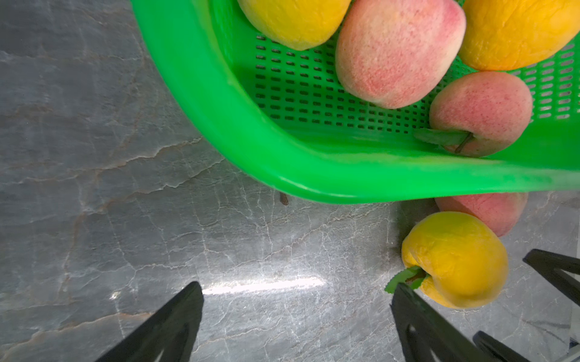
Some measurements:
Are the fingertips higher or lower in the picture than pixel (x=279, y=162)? In the picture, the fingertips appear lower than pixel (x=279, y=162).
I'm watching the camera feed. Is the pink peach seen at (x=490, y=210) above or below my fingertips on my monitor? In the frame, the pink peach seen at (x=490, y=210) is above the fingertips.
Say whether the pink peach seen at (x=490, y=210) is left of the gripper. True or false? False
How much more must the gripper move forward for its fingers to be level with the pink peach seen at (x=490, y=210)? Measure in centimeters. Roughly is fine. 9 cm from the fingertips.
